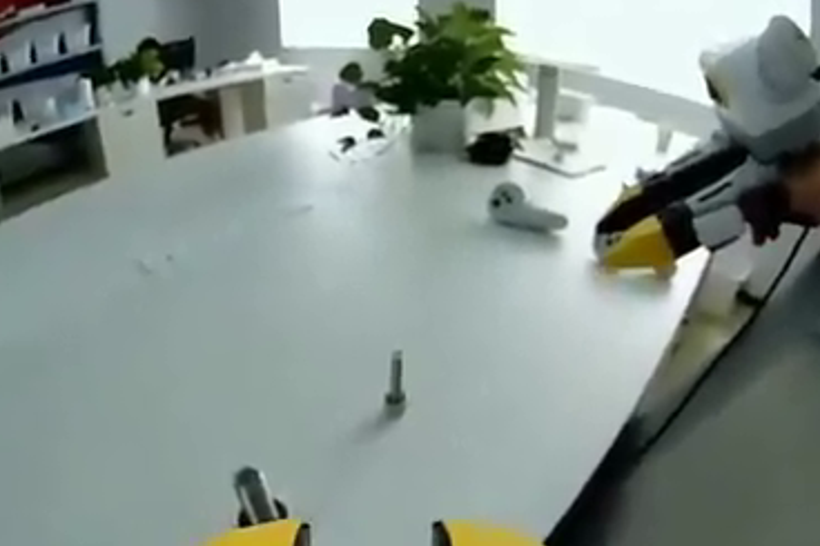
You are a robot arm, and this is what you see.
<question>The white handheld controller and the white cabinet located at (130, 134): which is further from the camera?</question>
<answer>white cabinet</answer>
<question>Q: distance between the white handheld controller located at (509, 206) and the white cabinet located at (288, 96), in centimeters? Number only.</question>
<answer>342</answer>
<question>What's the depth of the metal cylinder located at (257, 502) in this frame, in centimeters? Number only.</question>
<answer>27</answer>
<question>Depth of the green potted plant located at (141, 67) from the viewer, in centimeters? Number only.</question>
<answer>294</answer>
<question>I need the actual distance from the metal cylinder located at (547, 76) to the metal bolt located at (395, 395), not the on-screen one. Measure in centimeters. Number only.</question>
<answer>107</answer>
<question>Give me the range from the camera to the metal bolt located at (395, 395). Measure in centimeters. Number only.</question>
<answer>39</answer>
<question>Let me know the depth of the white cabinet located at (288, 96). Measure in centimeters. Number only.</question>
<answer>359</answer>
